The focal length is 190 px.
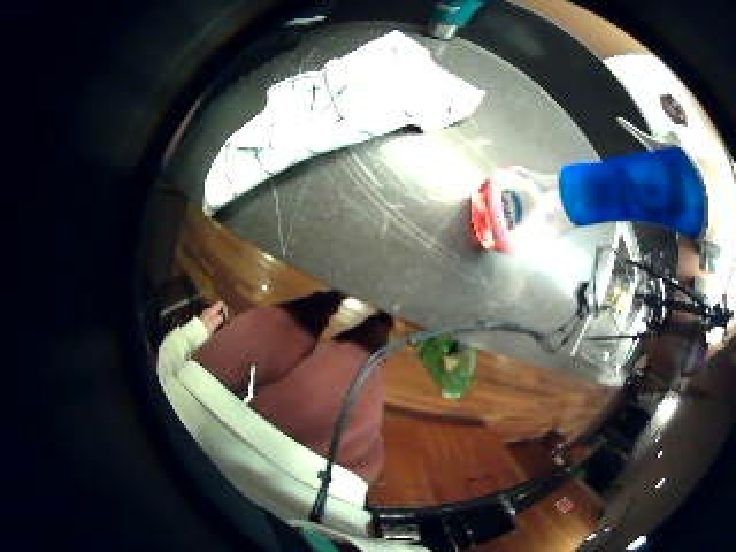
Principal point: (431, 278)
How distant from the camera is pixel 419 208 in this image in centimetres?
24.3

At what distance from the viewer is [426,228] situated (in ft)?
0.810

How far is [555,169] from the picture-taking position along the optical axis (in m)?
0.298

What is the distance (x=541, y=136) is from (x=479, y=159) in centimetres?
20.7

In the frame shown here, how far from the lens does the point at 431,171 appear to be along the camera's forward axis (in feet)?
0.795

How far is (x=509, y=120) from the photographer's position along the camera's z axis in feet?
0.861

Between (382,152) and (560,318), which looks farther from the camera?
(560,318)

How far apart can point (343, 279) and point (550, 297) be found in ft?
1.188

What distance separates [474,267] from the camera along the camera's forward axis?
27.0 centimetres

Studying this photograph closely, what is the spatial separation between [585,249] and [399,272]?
0.424m

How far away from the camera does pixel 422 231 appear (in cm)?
24.6

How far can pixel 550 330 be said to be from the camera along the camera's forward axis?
33.6 cm

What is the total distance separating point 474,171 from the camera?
25.5cm

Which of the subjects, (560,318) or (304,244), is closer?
(304,244)

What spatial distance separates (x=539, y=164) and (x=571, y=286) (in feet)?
0.873

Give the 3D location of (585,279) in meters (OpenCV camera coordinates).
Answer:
(0.374, 0.003, 0.358)

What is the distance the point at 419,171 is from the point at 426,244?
0.107 metres

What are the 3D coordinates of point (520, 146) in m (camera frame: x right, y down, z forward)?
(0.168, -0.249, 0.271)

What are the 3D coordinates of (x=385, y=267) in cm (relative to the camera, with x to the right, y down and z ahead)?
(-5.9, -1.3, 23.8)

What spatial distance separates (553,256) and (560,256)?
0.079ft
